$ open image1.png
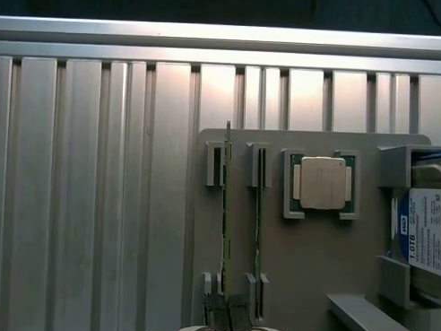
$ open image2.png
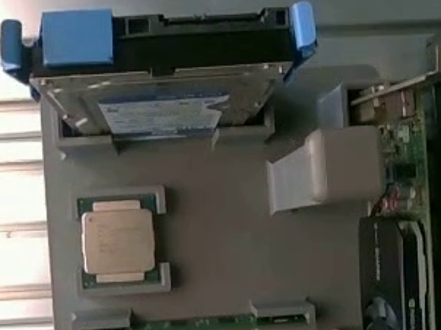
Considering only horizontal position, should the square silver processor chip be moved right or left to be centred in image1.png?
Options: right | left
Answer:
left
